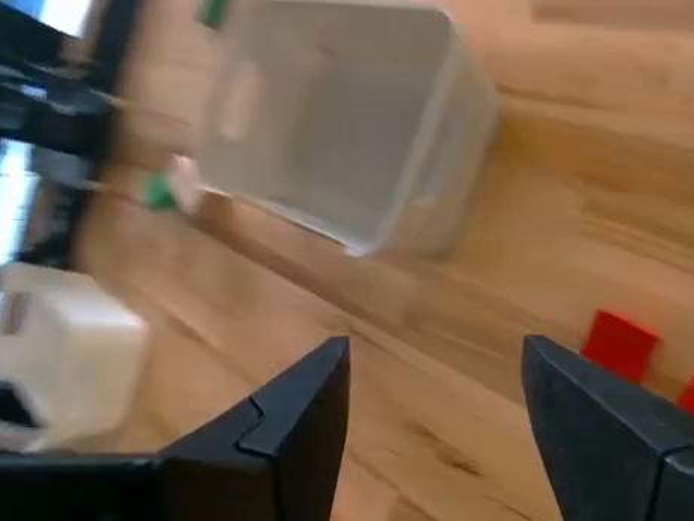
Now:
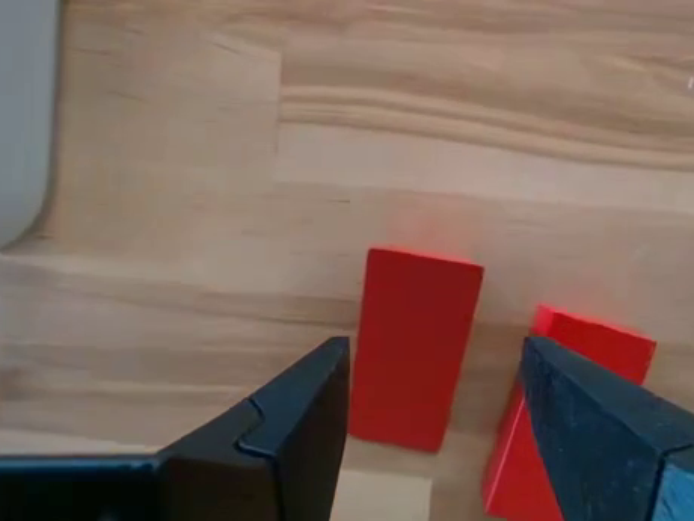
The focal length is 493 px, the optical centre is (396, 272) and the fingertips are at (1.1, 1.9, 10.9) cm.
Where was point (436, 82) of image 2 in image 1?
[666, 229]
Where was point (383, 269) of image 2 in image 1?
[603, 322]
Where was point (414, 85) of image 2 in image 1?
[650, 227]
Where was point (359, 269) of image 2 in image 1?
[591, 319]
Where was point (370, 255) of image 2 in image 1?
[598, 313]
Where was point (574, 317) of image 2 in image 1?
out of view
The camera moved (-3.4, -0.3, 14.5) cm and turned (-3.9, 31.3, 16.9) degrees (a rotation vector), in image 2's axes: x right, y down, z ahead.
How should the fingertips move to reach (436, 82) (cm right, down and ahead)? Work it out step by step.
Match in image 1: (666, 229)
Lens distortion: small
With the camera's turn undone = (666, 229) rotated by (3.9, -31.3, -16.9) degrees = (353, 170)
Parallax in y = 170 − 82 = 88 px
Pixels from centre = 170 − 272 = -102 px
Depth = (focal length × move down − pixels from centre × move ahead) ÷ parallax = (493 × (-0.3) − (-102) × 14.5) ÷ 88 = (-147.9 − (-1479)) ÷ 88 = 1331.1 ÷ 88 = 15.1 cm
Right of the camera = (x − centre x) × depth ÷ focal length = (436 − 396) × 15.1 ÷ 493 = 1.2 cm
Down from the camera = (y − centre y) × depth ÷ focal length = (82 − 272) × 15.1 ÷ 493 = -5.8 cm
From the fingertips = (right, down, depth) − fingertips = (1.2, -5.8, 15.1) − (1.1, 1.9, 10.9) = (0.1, -7.7, 4.2) cm
Between the fingers? no
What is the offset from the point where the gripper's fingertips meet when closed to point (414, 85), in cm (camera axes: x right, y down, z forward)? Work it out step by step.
Match in image 1: (650, 227)
Lens distortion: small
With the camera's turn undone = (650, 227) rotated by (3.9, -31.3, -16.9) degrees = (340, 171)
Parallax in y = 171 − 85 = 86 px
Pixels from centre = 171 − 272 = -101 px
Depth = (focal length × move down − pixels from centre × move ahead) ÷ parallax = (493 × (-0.3) − (-101) × 14.5) ÷ 86 = (-147.9 − (-1464.5)) ÷ 86 = 1316.6 ÷ 86 = 15.3 cm
Right of the camera = (x − centre x) × depth ÷ focal length = (414 − 396) × 15.3 ÷ 493 = 0.6 cm
Down from the camera = (y − centre y) × depth ÷ focal length = (85 − 272) × 15.3 ÷ 493 = -5.8 cm
From the fingertips = (right, down, depth) − fingertips = (0.6, -5.8, 15.3) − (1.1, 1.9, 10.9) = (-0.5, -7.7, 4.4) cm
Between the fingers? no
